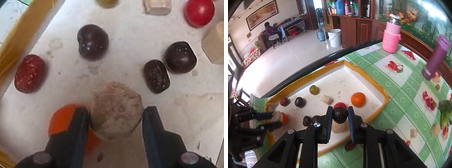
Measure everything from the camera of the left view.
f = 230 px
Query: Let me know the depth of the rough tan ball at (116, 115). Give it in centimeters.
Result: Its depth is about 12cm.
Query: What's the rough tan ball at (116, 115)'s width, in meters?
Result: About 0.03m, judging by the image.
